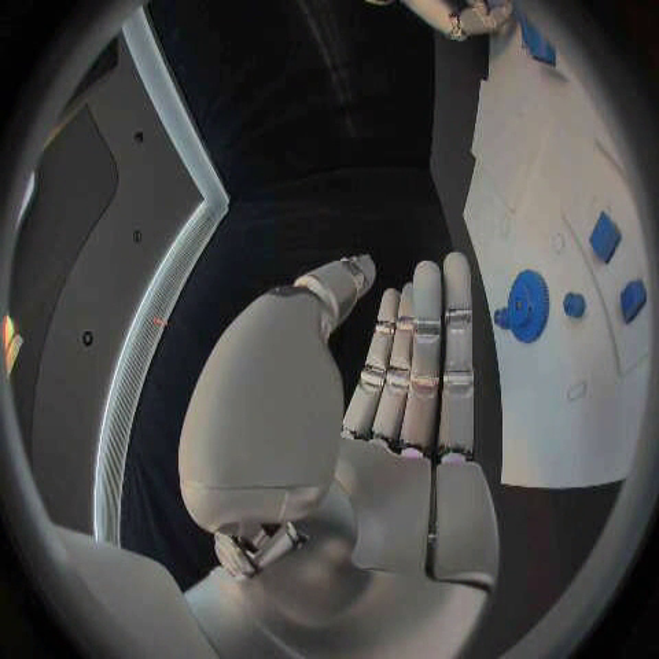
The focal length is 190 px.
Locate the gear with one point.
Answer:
[526,304]

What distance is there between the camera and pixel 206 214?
1.14m
